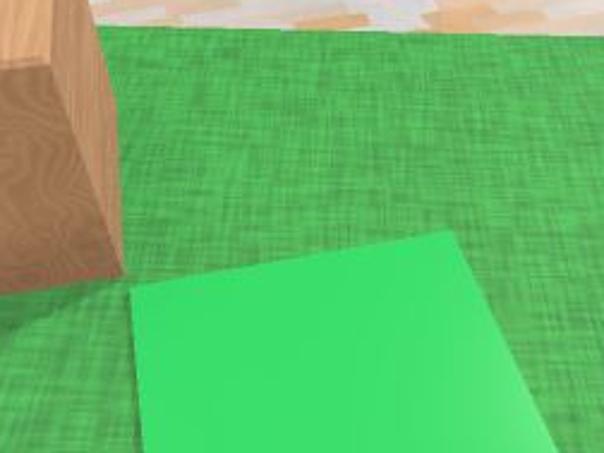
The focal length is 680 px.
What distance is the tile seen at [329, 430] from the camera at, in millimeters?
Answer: Somewhere near 178 mm.
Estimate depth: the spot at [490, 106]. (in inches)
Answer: The depth is 10.7 in.
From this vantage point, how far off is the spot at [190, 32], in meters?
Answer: The spot at [190, 32] sits about 0.309 m away.
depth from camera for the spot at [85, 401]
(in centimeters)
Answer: Maybe 18.7 cm.
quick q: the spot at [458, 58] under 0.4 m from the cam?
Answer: Yep
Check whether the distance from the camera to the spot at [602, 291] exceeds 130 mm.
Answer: Yep
